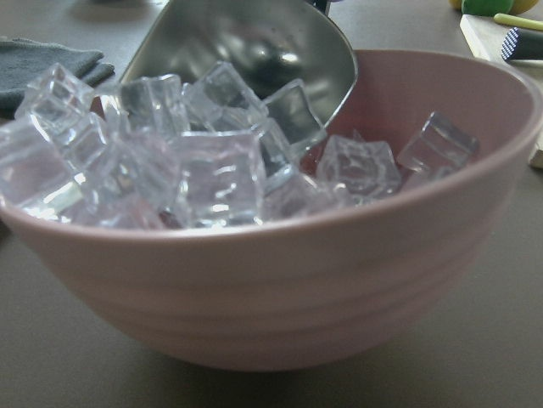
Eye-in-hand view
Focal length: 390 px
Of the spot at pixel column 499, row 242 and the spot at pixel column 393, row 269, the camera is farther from the spot at pixel column 499, row 242.
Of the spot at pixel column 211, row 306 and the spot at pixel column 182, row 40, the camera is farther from the spot at pixel column 182, row 40.
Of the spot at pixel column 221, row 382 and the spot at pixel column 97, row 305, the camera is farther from the spot at pixel column 221, row 382.
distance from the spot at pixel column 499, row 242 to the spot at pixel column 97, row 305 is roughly 23.8 centimeters
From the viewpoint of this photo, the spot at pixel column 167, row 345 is 11.9 centimeters away.
